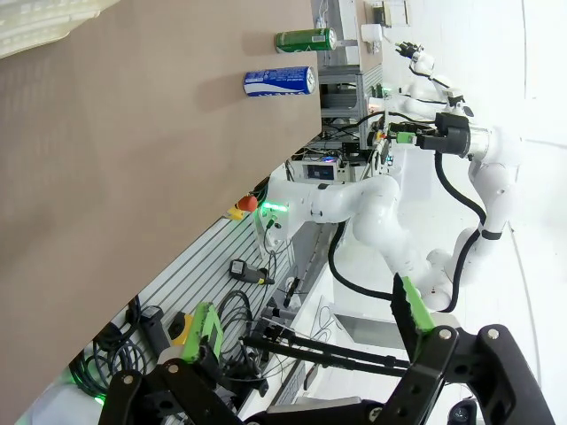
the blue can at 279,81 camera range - 0.551 m.
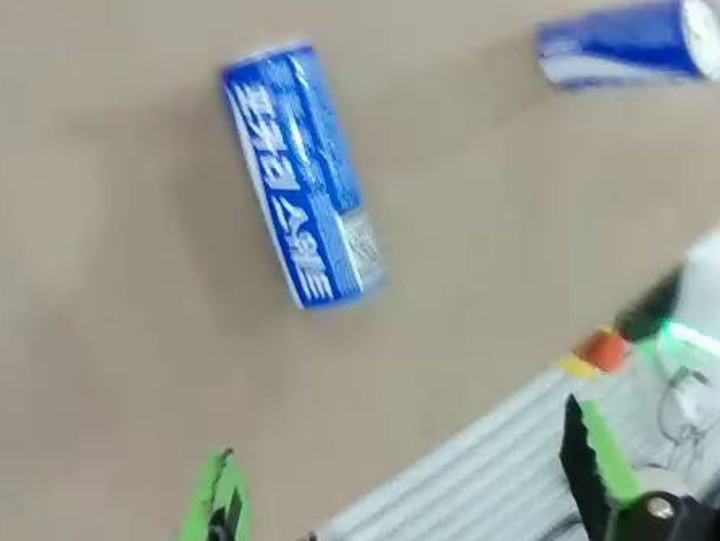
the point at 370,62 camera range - 0.337 m.
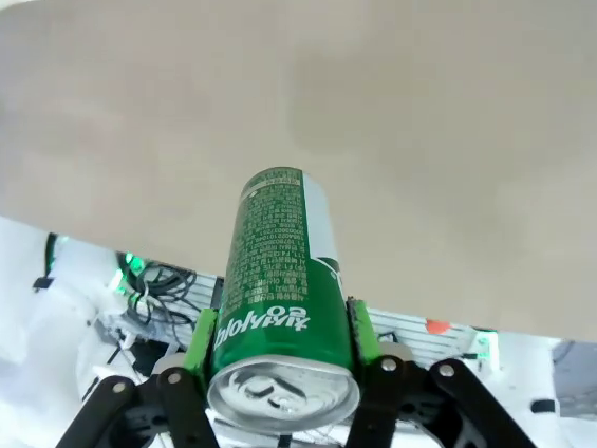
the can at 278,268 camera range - 0.129 m.
